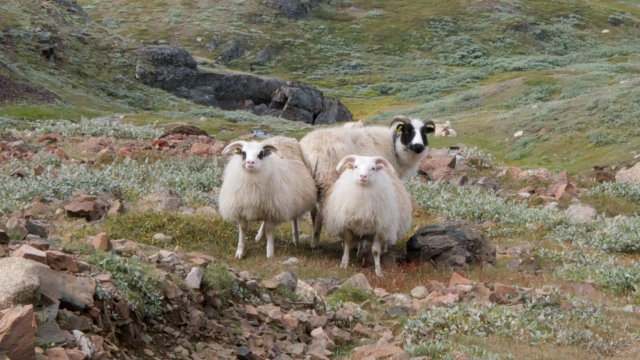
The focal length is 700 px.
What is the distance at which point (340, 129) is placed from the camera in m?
14.7

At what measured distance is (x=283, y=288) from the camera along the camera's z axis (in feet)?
30.8

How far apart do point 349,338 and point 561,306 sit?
298 cm

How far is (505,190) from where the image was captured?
21.0 metres

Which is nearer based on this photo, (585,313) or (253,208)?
(585,313)

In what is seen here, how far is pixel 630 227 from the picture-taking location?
595 inches

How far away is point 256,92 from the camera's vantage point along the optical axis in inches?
2594

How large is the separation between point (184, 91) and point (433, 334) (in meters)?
49.1

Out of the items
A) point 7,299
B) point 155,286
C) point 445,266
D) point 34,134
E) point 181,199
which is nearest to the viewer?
point 7,299

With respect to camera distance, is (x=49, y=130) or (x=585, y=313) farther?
(x=49, y=130)

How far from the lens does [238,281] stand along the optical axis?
8906mm

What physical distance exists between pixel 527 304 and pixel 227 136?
81.6 ft

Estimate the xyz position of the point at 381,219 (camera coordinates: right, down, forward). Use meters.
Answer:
(1.08, 0.69, 12.34)

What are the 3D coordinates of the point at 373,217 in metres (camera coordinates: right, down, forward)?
(0.93, 0.65, 12.27)

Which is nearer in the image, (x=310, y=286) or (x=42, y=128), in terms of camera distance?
(x=310, y=286)

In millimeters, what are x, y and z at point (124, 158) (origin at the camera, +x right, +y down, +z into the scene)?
(-5692, -622, 20469)

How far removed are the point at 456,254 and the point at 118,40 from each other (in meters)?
44.8

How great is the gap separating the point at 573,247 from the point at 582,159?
47.1 ft

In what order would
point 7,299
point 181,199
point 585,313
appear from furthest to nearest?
1. point 181,199
2. point 585,313
3. point 7,299

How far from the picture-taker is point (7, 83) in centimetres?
3584

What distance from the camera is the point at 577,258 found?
1299 centimetres

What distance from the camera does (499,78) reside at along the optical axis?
261 ft

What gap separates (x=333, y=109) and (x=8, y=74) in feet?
108
